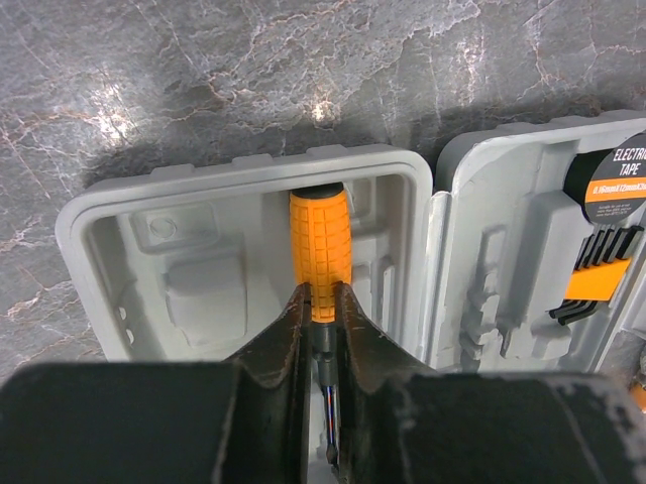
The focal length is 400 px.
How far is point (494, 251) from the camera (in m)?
0.186
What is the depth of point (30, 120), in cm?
11.7
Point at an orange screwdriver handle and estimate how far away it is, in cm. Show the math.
Position in the image: (319, 216)
Edge pixels: (293, 255), (350, 251)
Size in the image = √((350 - 293)² + (255 - 251)²) = 57 px
Physical size ≈ 2.0 cm
Depth = focal length × physical size / size in the image = 400 × 2.0 / 57 = 14.0 cm
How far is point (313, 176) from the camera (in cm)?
12.6
